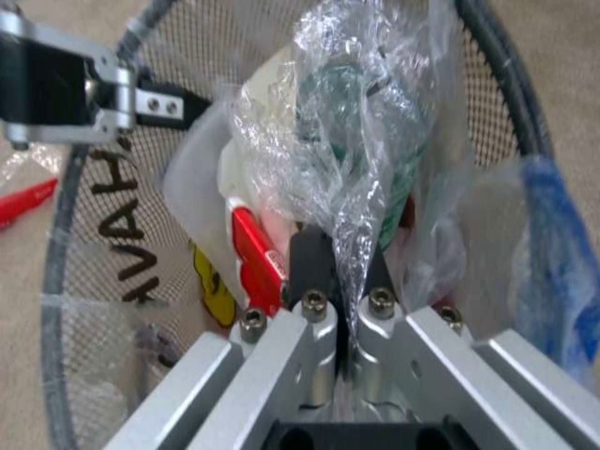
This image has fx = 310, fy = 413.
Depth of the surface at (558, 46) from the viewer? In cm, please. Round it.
75 cm.

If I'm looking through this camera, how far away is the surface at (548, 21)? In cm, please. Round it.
79 cm.

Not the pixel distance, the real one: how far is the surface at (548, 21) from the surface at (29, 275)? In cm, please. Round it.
129 cm.

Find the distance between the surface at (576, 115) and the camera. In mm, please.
648 mm.

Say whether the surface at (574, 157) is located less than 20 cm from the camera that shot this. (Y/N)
N.

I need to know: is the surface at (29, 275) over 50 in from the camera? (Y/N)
N.

